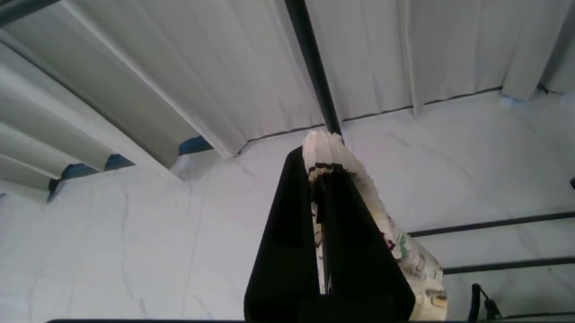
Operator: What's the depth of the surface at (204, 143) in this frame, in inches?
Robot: 68.1 in
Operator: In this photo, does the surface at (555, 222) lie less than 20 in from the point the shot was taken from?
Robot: No
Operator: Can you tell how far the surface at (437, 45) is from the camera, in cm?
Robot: 117.2 cm
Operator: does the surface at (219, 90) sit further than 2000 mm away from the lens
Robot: No
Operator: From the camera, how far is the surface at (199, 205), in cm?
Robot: 154.3 cm
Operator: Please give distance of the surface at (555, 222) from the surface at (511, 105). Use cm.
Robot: 54.3 cm
